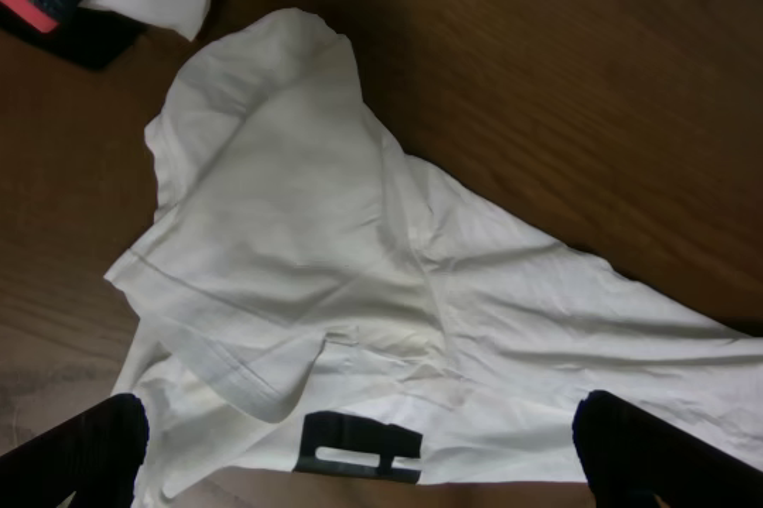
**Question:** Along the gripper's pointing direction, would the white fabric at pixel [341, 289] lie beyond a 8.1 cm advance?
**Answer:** yep

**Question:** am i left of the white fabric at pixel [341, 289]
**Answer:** nope

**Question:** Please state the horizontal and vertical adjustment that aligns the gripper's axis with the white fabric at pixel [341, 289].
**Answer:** left 1.3 cm, down 7.1 cm

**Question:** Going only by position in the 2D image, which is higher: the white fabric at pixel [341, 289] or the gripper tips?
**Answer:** the white fabric at pixel [341, 289]

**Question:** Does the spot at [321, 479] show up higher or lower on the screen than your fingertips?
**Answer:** lower

